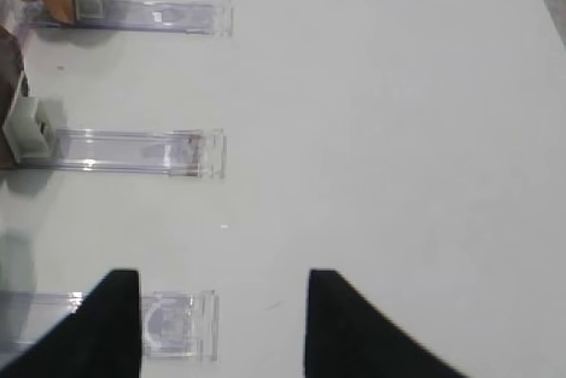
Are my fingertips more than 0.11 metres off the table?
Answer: yes
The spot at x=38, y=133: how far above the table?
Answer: 0.027 metres
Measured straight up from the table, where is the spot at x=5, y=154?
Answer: 0.026 metres
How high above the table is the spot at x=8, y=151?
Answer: 0.024 metres
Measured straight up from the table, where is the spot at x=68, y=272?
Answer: 0.000 metres
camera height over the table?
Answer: 0.318 metres
